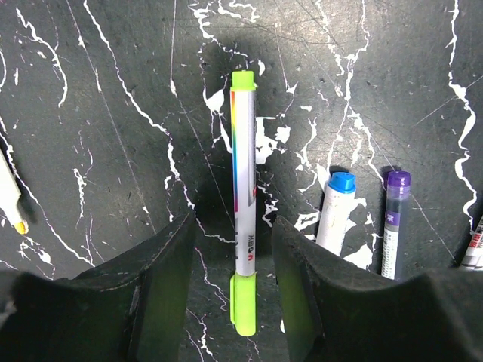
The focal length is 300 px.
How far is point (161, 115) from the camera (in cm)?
13.5
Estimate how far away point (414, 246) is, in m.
0.155
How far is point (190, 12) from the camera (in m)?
0.119
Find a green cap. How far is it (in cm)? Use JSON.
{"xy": [242, 77], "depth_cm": 12.1}
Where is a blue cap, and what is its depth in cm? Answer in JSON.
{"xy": [343, 181], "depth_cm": 13.4}
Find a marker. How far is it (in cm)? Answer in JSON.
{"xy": [242, 99], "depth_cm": 12.2}
